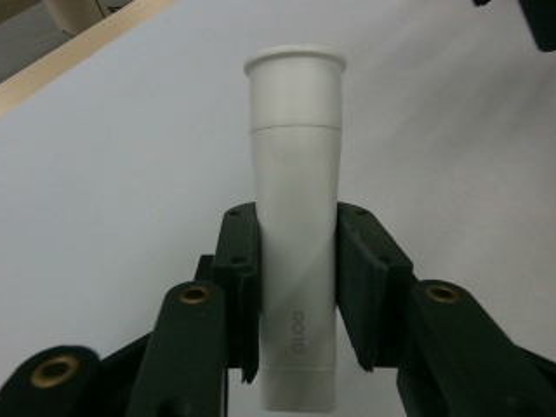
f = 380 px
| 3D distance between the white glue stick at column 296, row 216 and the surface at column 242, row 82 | 226 millimeters |
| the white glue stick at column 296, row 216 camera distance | 81 millimeters |
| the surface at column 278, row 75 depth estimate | 77 millimeters |
